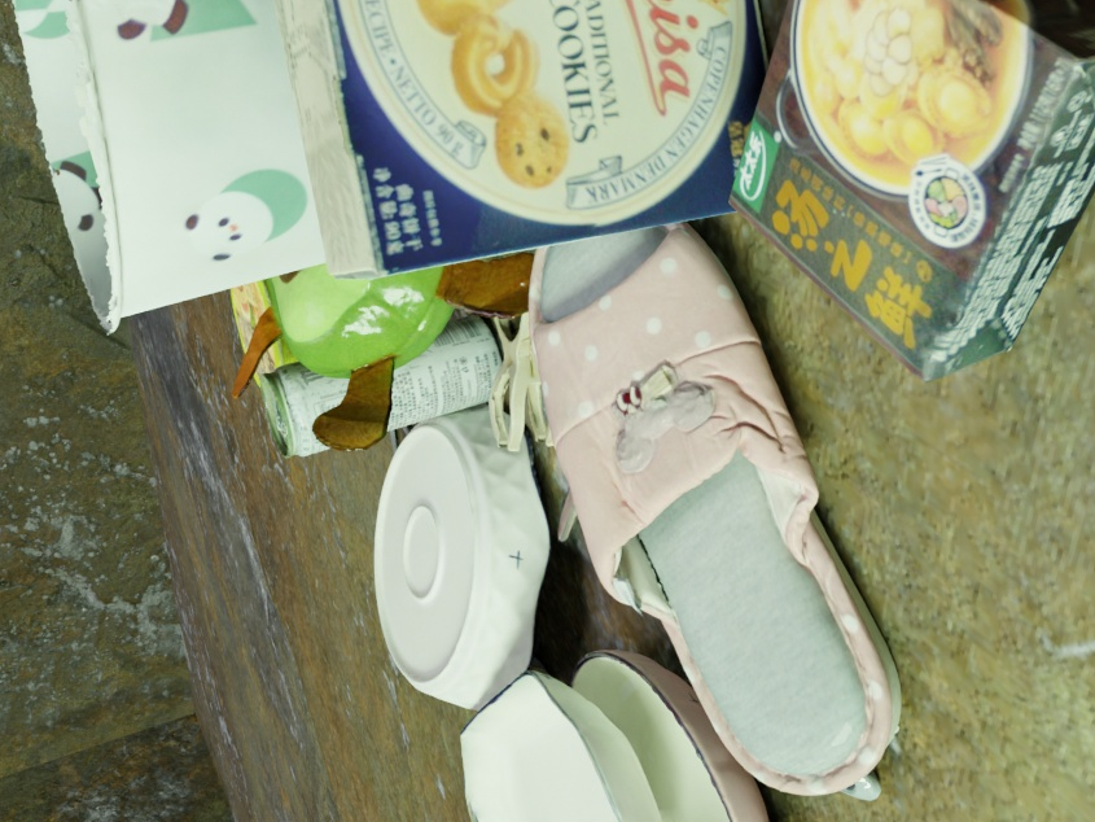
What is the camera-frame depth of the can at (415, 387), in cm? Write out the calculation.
Edge pixels: (267, 420), (501, 351)
Physical size across the line of sight ≈ 15.4 cm
Size in the image = sqrt((501 - 267)^2 + (420 - 351)^2) = 244 px
Focal length ≈ 1190 px
Distance = focal length * physical size / size in the image = 1190 * 15.4 / 244 = 75.1 cm
